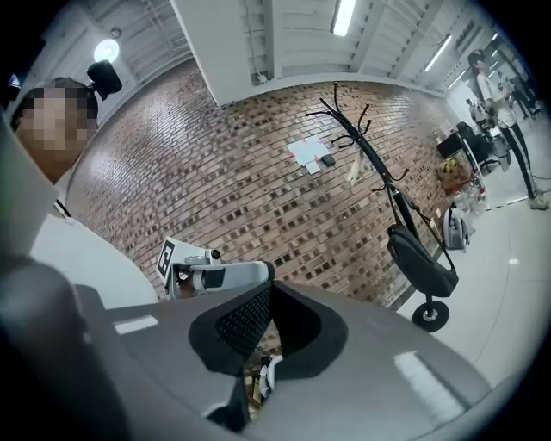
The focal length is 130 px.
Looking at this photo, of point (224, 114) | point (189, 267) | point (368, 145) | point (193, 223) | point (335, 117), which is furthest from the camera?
point (224, 114)

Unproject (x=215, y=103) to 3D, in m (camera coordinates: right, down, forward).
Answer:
(-0.648, -1.250, 1.055)

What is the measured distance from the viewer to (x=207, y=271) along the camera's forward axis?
136 mm

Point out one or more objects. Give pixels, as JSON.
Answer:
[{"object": "backpack", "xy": [422, 257]}]

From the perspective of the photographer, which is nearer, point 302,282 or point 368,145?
point 368,145

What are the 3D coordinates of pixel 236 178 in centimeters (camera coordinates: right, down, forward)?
(-29.0, -29.9, 91.6)

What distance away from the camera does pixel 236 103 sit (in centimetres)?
104.6

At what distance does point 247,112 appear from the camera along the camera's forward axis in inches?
40.18

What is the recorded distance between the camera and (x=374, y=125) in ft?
3.310

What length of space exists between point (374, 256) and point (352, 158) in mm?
813

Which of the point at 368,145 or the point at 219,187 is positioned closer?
the point at 368,145

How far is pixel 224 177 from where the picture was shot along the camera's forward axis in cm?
91.9

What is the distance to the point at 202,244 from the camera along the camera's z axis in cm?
84.9

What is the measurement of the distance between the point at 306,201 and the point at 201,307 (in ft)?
2.906

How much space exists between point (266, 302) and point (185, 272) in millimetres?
128

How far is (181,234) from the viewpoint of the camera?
2.815 ft

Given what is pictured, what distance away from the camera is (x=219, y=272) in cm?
13.3

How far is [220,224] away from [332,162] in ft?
3.163
